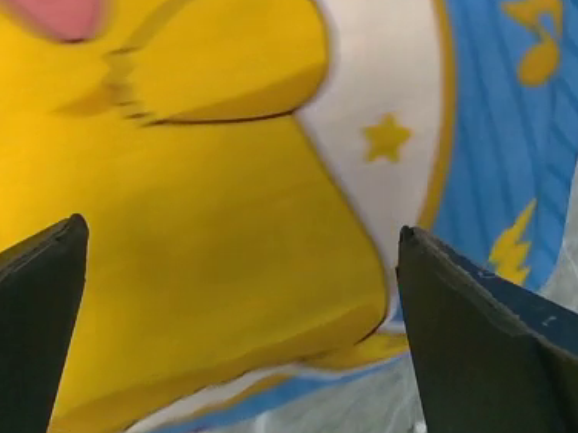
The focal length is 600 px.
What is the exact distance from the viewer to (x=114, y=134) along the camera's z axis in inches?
6.67

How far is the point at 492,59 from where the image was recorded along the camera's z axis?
0.198m

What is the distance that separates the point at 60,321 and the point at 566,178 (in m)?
0.194

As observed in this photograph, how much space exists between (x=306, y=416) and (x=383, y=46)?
18.8 centimetres

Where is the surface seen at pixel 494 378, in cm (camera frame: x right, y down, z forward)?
(3.0, 2.4, 9.2)

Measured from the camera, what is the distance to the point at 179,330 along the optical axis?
189 mm

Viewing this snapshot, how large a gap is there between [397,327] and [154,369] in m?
0.083

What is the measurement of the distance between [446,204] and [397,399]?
0.471 feet

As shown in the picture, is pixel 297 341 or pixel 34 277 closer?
pixel 34 277

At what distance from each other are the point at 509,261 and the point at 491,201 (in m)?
0.025

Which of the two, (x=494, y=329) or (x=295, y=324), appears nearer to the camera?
(x=494, y=329)

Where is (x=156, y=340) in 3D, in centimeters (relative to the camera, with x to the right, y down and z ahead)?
(-4.1, 3.8, 18.8)

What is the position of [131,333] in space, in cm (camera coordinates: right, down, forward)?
(-4.8, 3.5, 18.5)

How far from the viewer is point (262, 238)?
0.608ft

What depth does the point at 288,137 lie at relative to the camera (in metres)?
0.180

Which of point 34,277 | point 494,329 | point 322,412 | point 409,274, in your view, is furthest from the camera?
point 322,412

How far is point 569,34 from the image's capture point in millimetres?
218

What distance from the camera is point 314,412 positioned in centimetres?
29.8

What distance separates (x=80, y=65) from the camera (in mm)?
164

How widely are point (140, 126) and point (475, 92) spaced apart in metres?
0.109

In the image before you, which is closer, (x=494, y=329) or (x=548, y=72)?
(x=494, y=329)

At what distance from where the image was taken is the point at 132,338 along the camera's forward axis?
185mm

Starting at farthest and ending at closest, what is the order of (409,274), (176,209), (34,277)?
(176,209)
(409,274)
(34,277)
